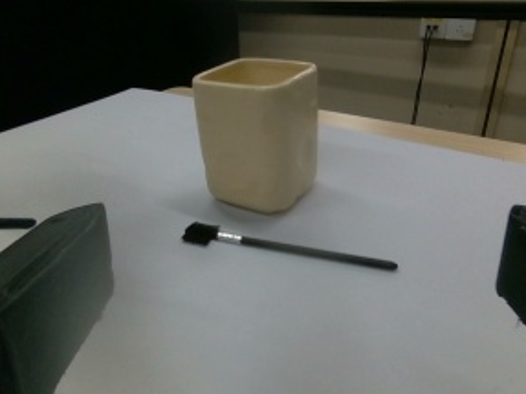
What depth would a depth sensor at the camera report for the cup? (Unit: centimetres) Digits only.
29.2
gripper aperture needed for the cup? (Unit: centimetres) Digits only.
9.6
